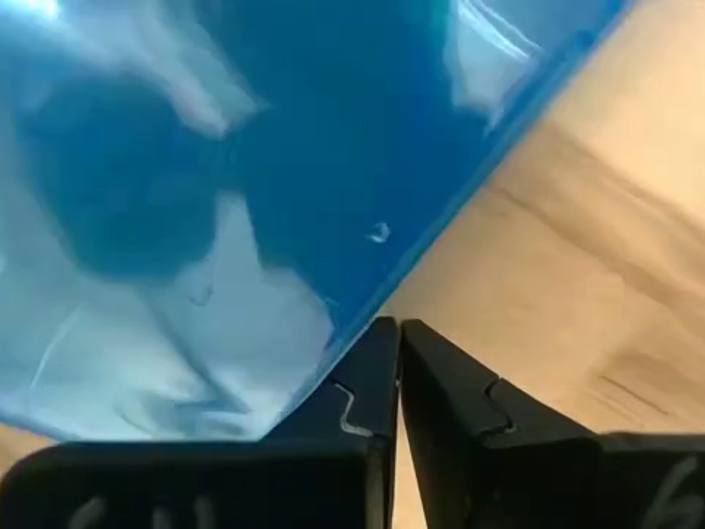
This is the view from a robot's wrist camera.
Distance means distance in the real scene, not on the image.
| dist the point at column 652, row 149 to the point at column 632, row 194 | 0.009 m |
| distance from the point at column 406, row 200 to the point at column 209, row 237 | 0.046 m |
| camera range to the point at column 406, row 200 | 0.100 m |
| the point at column 679, row 494 distance from lens | 0.036 m |
| shallower of the point at column 121, row 372 and the point at column 566, row 124 | The point at column 566, row 124 |
